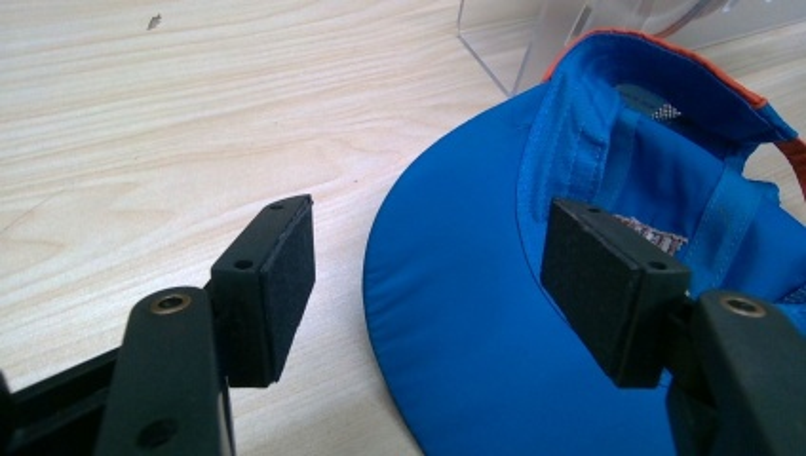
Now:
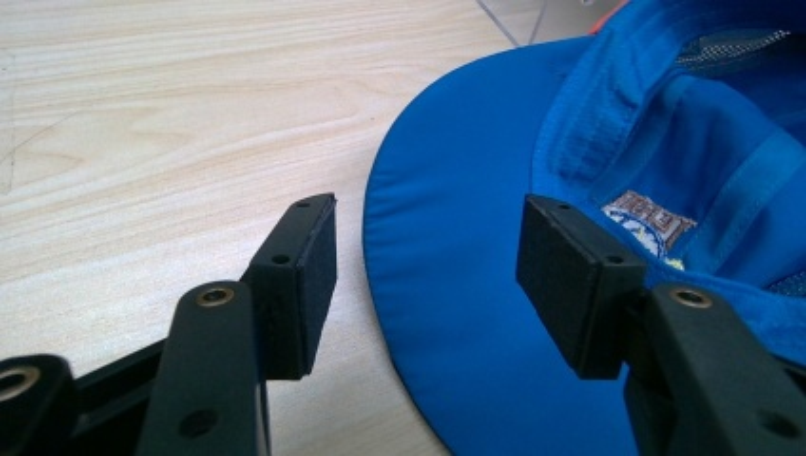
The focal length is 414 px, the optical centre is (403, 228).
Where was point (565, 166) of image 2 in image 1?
hidden
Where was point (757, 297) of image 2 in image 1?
hidden
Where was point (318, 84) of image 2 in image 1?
[300, 145]
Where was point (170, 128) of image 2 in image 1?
[151, 204]
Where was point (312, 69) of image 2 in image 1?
[294, 128]
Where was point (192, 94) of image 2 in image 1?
[173, 164]
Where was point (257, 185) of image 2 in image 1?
hidden
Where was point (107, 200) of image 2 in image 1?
[89, 289]
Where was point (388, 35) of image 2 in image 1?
[371, 84]
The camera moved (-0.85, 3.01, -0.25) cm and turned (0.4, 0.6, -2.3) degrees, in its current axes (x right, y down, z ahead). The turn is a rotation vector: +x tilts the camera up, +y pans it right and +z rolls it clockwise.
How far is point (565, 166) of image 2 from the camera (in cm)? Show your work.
Same point in image 1: hidden, so can't triangulate
Estimated depth ≈ 16.0 cm
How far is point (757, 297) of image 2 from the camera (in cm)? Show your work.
Same point in image 1: hidden, so can't triangulate
Estimated depth ≈ 11.9 cm
